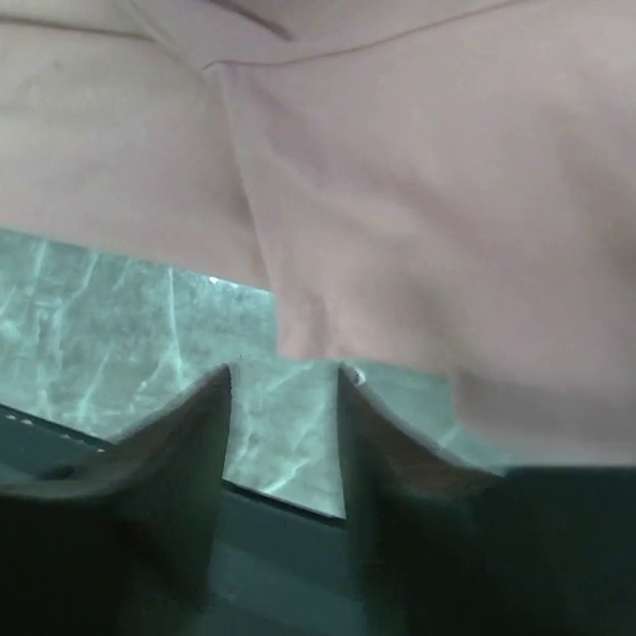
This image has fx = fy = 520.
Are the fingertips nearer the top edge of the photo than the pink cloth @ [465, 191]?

no

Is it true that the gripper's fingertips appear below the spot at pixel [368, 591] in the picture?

no

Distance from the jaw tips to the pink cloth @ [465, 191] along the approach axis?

7.7 centimetres

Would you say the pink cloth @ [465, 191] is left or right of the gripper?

right

